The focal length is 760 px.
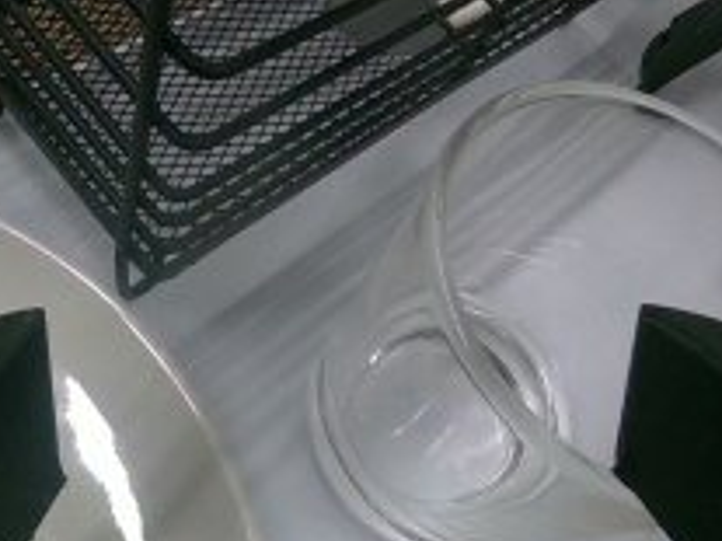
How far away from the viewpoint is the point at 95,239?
0.182 m

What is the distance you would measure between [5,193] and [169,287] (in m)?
0.047

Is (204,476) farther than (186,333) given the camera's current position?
No

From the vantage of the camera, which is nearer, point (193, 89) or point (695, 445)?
point (695, 445)

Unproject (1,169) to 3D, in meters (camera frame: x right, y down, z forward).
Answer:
(-0.091, -0.026, 0.182)

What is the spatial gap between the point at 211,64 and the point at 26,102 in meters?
0.076

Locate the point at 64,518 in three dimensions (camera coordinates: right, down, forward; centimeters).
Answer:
(-6.0, 5.1, 14.5)

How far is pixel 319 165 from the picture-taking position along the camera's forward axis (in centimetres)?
17.4

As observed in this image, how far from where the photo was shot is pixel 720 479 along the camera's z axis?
8.4cm

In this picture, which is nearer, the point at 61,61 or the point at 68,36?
the point at 61,61

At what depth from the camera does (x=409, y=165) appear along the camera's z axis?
0.227m

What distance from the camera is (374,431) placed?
0.605 feet

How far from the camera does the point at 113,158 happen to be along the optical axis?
0.138m

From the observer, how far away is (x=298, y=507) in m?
0.169

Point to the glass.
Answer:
(500, 392)

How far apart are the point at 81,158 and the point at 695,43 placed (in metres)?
0.203

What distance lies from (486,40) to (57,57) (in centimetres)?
11.1

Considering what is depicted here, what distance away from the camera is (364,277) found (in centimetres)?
20.5
